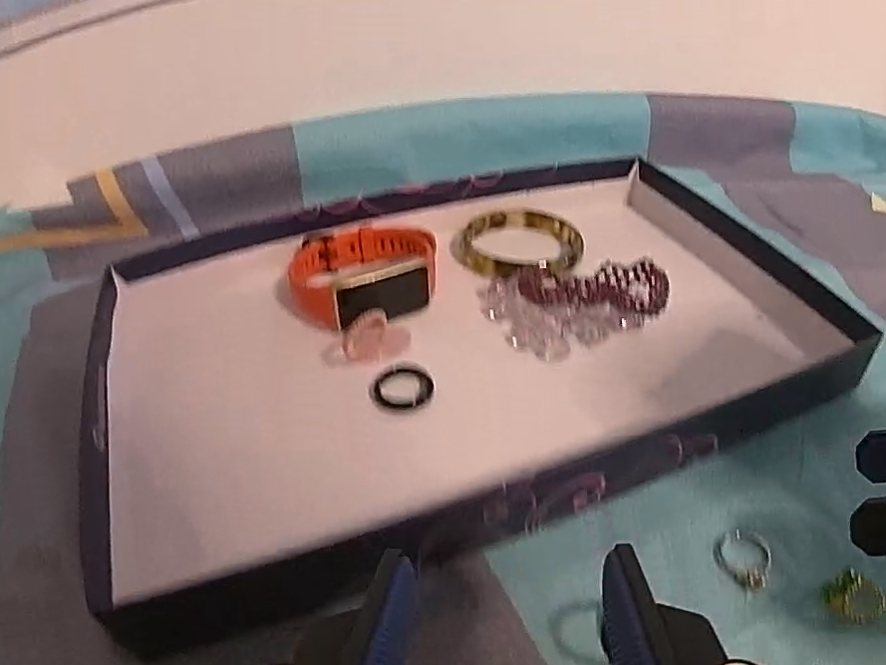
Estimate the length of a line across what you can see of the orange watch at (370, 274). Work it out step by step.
Actual size ≈ 6.1 cm
Edges: (291, 290), (434, 262)
Size in pixels = sqrt((434 - 291)^2 + (290 - 262)^2) = 146 px
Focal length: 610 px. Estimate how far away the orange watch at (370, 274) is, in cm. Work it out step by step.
Distance = focal length * actual size / size in pixels = 610 * 6.1 / 146 = 25.5 cm
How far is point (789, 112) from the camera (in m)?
0.46
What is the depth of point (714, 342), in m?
0.26
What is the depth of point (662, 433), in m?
0.18
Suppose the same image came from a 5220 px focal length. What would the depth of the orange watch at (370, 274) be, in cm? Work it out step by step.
Distance = focal length * actual size / size in pixels = 5220 * 6.1 / 146 = 218.1 cm
